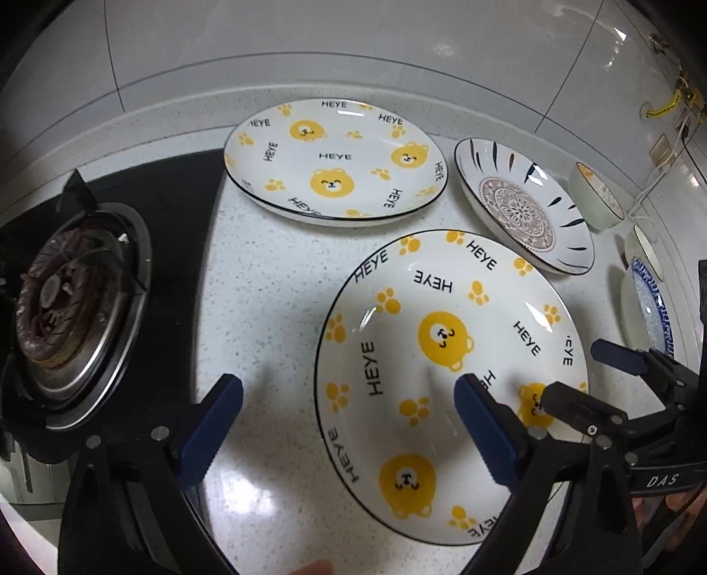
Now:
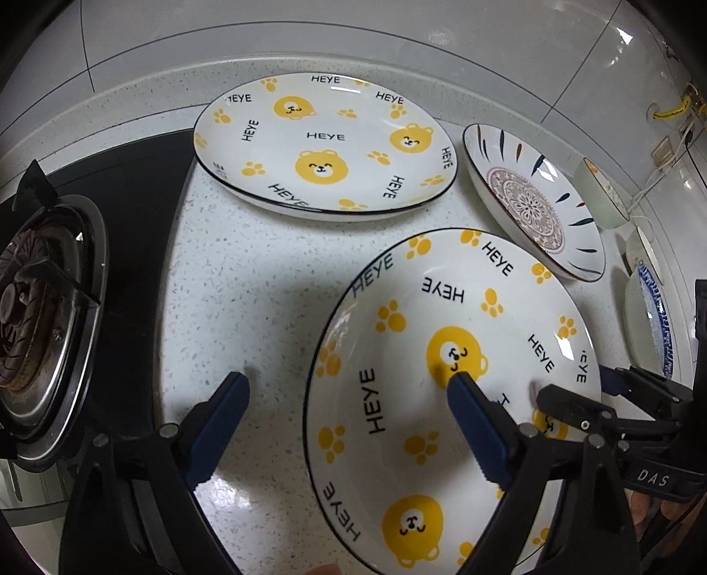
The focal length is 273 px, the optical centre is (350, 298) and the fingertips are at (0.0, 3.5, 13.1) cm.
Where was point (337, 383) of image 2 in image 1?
[342, 350]
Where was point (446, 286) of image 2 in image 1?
[436, 278]
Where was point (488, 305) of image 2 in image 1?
[474, 295]
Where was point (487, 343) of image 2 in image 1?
[473, 326]
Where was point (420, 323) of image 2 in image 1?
[413, 308]
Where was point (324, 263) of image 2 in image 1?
[334, 261]
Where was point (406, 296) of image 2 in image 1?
[400, 285]
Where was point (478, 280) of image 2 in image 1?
[465, 273]
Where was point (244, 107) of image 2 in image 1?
[264, 131]
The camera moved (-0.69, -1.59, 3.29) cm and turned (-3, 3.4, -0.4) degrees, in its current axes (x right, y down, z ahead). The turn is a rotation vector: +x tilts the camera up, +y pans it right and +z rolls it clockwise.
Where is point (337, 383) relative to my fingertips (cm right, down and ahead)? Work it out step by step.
In image 1: (342, 350)
Lens distortion: small
Corrected for the turn = (342, 350) rotated by (3, -3.4, 0.4) degrees = (326, 335)
Disparity in y = 335 - 383 = -48 px
Pixels from centre = 335 - 298 = 37 px
Depth = (focal length * move down - pixels from centre * move ahead) / disparity = (273 * (-1.59) - 37 * 3.29) / (-48) = (-434.07 - 121.73) / (-48) = -555.8 / (-48) = 11.6 cm
Right of the camera ≈ -0.6 cm
Down from the camera ≈ 3.8 cm
From the fingertips = (right, down, depth) - fingertips = (-0.6, 3.8, 11.6) - (0.0, 3.5, 13.1) = (-0.6, 0.3, -1.5) cm
Between the fingers? yes
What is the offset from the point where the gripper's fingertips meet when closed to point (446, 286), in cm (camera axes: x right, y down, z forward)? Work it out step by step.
In image 1: (436, 278)
Lens distortion: small
Corrected for the turn = (436, 278) rotated by (3, -3.4, 0.4) degrees = (419, 265)
Disparity in x = 419 - 446 = -27 px
Pixels from centre = 419 - 350 = 69 px
Depth = (focal length * move right - pixels from centre * move ahead) / disparity = (273 * (-0.69) - 69 * 3.29) / (-27) = (-188.37 - 227.01) / (-27) = -415.38 / (-27) = 15.4 cm
Right of the camera ≈ 5.7 cm
Down from the camera ≈ -0.7 cm
From the fingertips = (right, down, depth) - fingertips = (5.7, -0.7, 15.4) - (0.0, 3.5, 13.1) = (5.7, -4.2, 2.3) cm
Between the fingers? no
